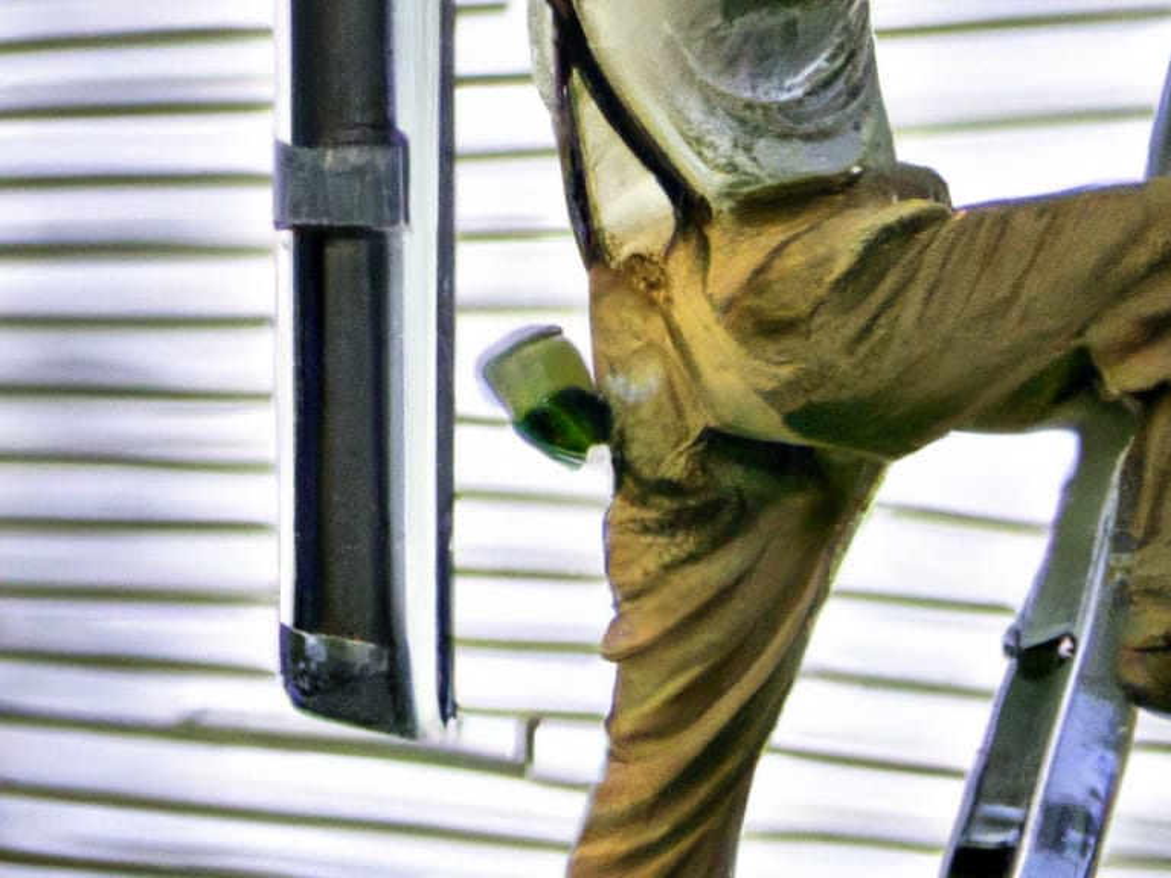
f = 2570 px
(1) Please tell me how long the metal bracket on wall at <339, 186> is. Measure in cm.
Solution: Maybe 15 centimeters.
